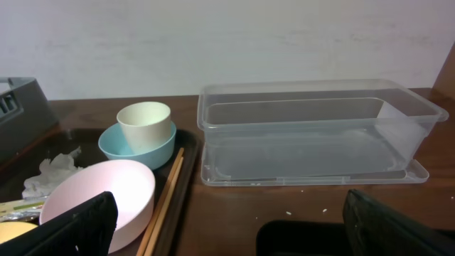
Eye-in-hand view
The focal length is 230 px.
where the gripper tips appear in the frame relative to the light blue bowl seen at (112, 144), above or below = below
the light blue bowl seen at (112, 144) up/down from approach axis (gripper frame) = 106mm down
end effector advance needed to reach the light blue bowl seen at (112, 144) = 248mm
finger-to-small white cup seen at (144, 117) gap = 308mm
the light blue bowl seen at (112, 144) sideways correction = 181mm left
